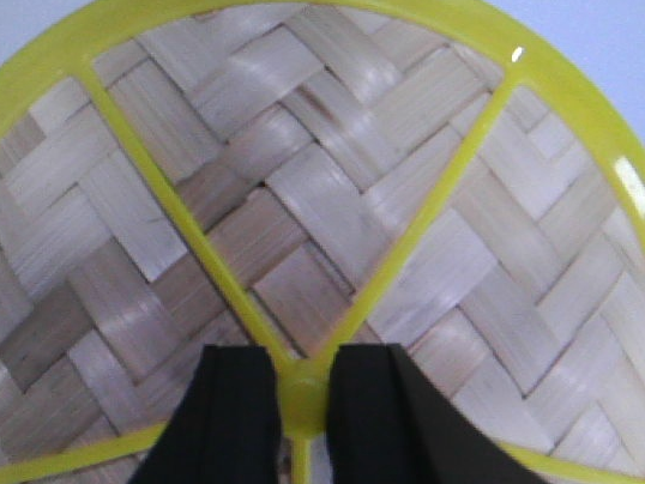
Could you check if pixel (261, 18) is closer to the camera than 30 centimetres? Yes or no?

yes

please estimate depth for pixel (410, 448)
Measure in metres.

Approximately 0.090 metres.

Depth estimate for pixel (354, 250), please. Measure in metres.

It's 0.131 metres away.

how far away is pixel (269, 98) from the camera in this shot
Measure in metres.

It's about 0.135 metres away.

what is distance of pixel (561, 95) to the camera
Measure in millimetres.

About 155 millimetres from the camera.

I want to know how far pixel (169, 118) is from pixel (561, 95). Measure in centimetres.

I'd say 9.9 centimetres.

